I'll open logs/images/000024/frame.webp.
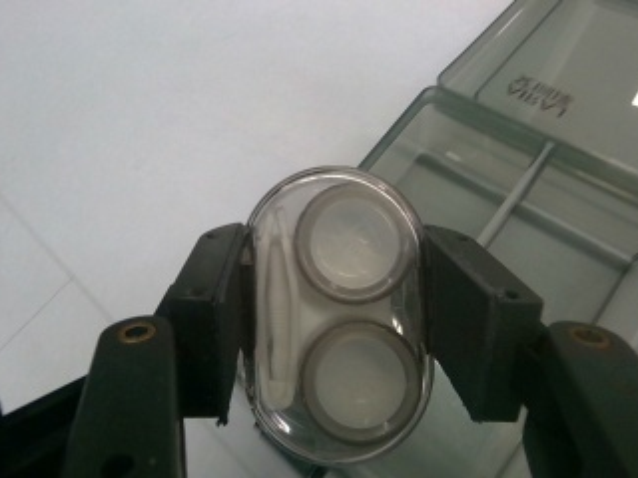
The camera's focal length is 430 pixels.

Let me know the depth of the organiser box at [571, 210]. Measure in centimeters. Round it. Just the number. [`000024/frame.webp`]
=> 18
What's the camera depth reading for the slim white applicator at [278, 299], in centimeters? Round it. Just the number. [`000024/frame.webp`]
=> 9
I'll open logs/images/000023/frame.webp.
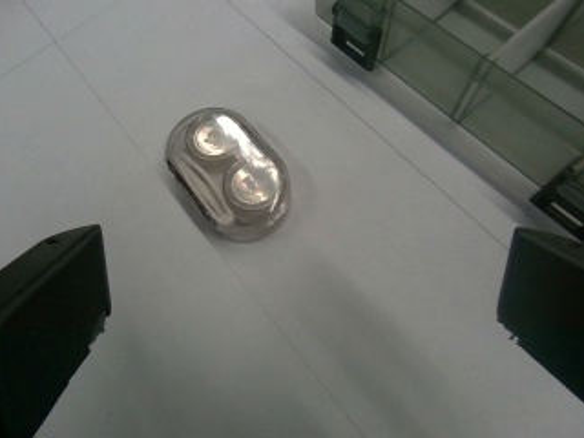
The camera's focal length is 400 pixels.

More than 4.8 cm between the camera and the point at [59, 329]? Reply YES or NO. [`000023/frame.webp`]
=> YES
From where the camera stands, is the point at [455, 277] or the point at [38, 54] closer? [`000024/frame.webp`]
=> point at [455, 277]
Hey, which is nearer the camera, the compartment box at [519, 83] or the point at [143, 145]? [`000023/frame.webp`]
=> compartment box at [519, 83]
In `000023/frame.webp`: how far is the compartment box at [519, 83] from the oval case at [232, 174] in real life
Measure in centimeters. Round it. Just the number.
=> 11
